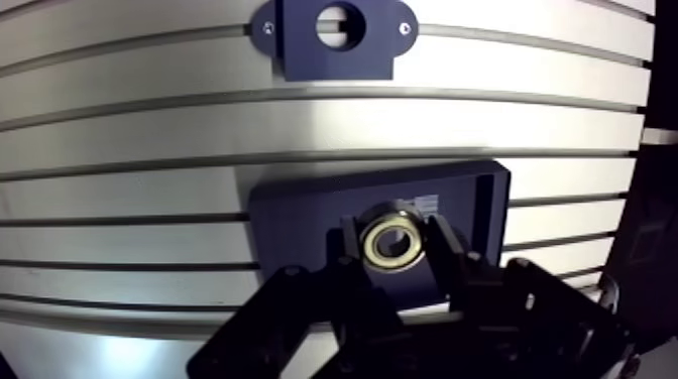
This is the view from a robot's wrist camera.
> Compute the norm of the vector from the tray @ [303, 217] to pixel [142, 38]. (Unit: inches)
It comes to 7.6 in.
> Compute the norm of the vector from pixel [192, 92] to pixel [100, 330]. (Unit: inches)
It comes to 11.0 in.
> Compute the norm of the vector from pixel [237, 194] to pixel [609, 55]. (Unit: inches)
It comes to 14.8 in.
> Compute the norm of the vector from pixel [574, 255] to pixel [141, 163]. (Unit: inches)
It comes to 17.8 in.
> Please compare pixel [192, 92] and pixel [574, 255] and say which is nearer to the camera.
Pixel [192, 92] is closest.
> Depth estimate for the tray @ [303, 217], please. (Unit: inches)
Estimated at 12.4 in.
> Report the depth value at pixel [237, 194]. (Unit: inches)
About 12.2 in from the camera.
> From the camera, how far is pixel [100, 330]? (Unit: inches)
It's 13.9 in away.
